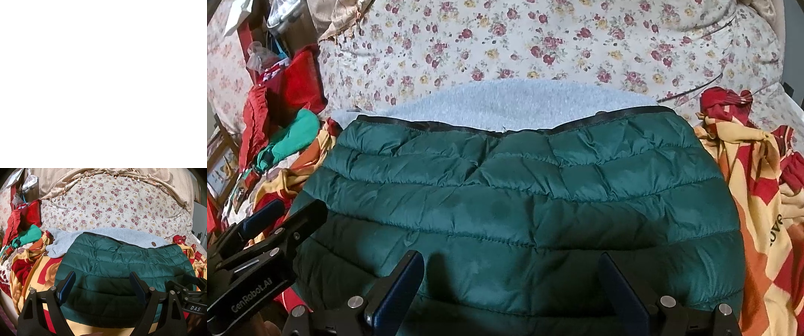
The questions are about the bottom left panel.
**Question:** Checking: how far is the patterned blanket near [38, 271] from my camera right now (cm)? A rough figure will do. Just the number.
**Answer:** 27

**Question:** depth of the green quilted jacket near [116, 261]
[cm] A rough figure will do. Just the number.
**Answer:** 19

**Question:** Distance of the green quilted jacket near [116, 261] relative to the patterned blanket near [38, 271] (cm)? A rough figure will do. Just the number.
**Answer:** 33

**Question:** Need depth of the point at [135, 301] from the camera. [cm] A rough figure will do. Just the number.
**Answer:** 11

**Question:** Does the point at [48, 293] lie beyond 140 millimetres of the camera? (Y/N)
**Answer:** N

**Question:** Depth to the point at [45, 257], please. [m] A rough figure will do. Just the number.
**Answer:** 0.35

